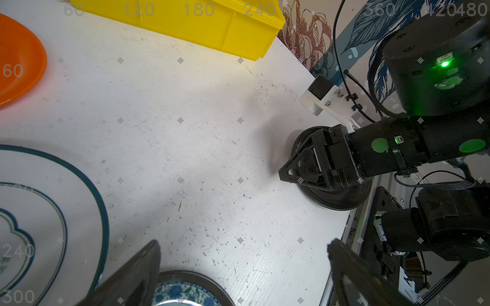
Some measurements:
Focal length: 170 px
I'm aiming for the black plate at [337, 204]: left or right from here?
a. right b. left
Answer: a.
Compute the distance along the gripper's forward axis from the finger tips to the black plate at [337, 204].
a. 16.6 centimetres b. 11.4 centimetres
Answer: a.
